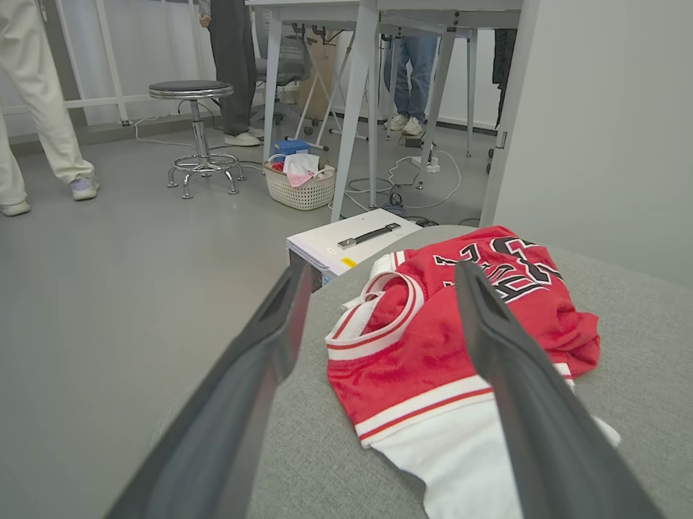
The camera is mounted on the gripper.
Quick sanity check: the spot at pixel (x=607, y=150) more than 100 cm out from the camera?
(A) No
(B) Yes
(A) No
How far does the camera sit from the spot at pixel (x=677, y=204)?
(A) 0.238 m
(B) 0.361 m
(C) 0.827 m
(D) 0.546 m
(D) 0.546 m
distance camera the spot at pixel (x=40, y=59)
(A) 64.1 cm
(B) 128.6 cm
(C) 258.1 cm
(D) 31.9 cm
(B) 128.6 cm
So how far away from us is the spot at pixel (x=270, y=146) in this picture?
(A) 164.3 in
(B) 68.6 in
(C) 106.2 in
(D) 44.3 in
(B) 68.6 in
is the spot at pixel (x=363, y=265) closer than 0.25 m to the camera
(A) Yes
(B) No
(B) No
